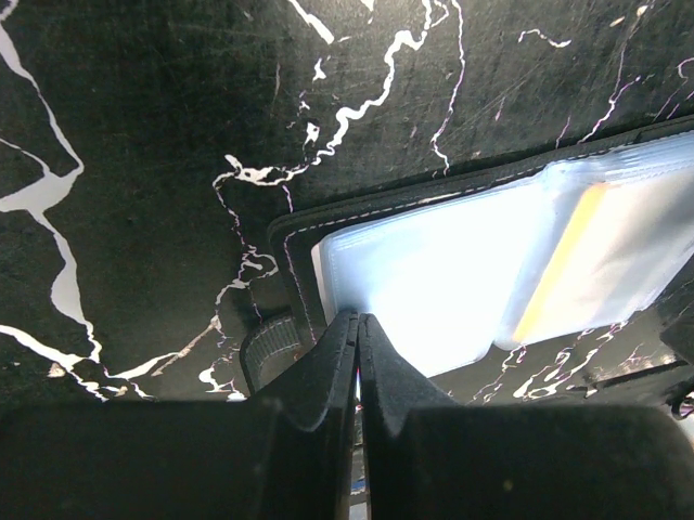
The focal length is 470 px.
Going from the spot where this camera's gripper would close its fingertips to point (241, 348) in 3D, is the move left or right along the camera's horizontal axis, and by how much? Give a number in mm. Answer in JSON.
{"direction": "left", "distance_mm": 38}

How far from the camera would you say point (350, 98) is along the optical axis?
0.313 ft

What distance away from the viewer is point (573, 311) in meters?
0.181

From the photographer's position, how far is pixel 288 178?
0.351 feet

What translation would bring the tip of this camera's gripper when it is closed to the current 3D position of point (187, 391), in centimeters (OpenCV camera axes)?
(-6.0, 2.8, 2.0)

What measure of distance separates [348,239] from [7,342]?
0.093m

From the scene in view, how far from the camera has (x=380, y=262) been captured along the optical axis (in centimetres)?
12.9

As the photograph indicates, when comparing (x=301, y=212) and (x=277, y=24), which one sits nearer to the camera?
(x=277, y=24)

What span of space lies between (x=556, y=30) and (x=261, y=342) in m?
0.116

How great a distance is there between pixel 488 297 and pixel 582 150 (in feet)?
0.186

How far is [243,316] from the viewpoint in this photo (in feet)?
0.470

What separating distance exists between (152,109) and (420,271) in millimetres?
82

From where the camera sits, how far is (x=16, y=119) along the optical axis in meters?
0.082

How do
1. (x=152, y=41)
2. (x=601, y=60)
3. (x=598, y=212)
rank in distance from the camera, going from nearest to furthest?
(x=152, y=41)
(x=601, y=60)
(x=598, y=212)

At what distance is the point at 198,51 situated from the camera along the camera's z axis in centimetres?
8.1

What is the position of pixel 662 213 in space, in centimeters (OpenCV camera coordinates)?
(9.9, -1.5, 14.3)

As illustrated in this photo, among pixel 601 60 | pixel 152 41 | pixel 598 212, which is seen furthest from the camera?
pixel 598 212

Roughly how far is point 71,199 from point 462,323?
12.5 cm

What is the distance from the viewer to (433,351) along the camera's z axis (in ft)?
0.582

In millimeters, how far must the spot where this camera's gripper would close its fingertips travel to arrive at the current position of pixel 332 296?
18

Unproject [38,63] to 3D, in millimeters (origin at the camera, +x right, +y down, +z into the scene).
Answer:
(-49, -31, 76)

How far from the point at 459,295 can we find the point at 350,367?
6.6 cm

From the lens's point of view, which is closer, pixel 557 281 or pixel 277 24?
pixel 277 24

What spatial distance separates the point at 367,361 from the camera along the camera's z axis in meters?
0.098

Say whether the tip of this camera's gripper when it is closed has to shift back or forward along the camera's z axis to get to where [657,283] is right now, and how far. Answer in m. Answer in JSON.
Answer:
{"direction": "forward", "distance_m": 0.034}

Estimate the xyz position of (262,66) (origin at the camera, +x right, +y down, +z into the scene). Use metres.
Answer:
(-0.015, -0.035, 0.086)

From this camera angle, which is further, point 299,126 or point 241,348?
point 241,348
